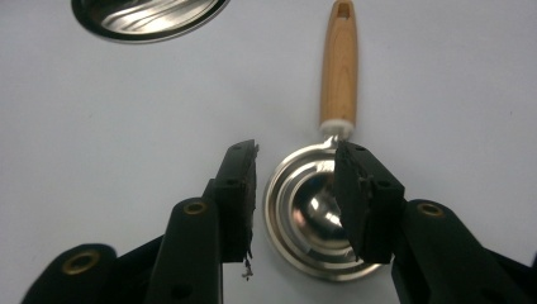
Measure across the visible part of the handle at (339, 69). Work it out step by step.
Physical size ≈ 2.1 cm
Opposite edges: (323, 68), (356, 70)
Size in pixels = √((356 - 323)² + (70 - 68)²) = 33 px
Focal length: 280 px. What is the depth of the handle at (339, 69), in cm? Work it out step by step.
Distance = focal length · physical size / size in pixels = 280 · 2.1 / 33 = 17.8 cm
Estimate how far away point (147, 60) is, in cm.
21.1
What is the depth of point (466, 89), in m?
0.188
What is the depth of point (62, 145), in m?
0.182
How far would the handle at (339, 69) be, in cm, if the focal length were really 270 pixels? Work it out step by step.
Distance = focal length · physical size / size in pixels = 270 · 2.1 / 33 = 17.2 cm
